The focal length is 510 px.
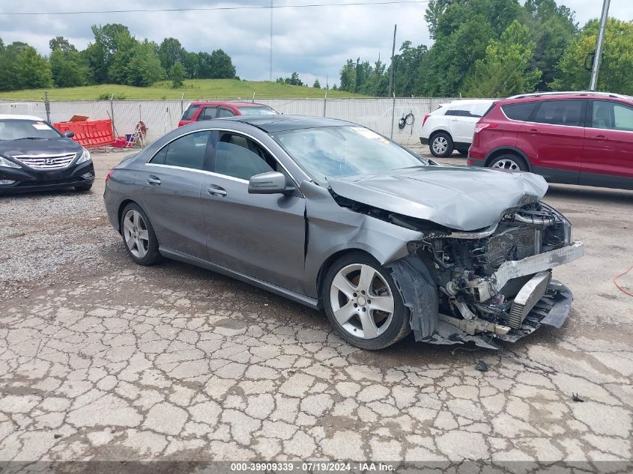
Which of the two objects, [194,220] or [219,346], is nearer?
[219,346]

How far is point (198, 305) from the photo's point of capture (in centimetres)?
452

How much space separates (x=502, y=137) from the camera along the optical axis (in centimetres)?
936

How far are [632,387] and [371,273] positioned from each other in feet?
5.68

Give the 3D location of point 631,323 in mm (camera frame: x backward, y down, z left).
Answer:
(-4070, 681, -2489)

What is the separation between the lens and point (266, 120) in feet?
15.4

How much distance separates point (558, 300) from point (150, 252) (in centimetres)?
386

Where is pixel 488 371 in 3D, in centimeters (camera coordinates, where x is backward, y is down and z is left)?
(-336, 87, -112)

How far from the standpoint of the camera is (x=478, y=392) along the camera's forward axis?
3117mm

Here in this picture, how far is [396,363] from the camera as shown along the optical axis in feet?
11.3

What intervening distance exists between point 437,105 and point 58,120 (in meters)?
16.8

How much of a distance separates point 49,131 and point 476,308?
33.3 feet

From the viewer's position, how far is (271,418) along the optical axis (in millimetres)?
2887

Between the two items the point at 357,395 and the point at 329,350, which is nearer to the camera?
the point at 357,395

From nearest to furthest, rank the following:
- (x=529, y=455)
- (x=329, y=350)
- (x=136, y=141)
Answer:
1. (x=529, y=455)
2. (x=329, y=350)
3. (x=136, y=141)

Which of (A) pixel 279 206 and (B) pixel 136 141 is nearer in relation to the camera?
(A) pixel 279 206

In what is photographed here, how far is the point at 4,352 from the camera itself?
373cm

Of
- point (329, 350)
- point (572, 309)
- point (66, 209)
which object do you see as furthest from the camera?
point (66, 209)

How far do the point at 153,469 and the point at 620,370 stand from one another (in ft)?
9.56

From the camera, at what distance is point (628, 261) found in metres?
5.64

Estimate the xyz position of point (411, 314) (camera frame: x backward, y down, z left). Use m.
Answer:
(-3.28, 0.50, -0.61)

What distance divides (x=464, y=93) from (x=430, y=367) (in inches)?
2267

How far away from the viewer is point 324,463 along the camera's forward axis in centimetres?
252
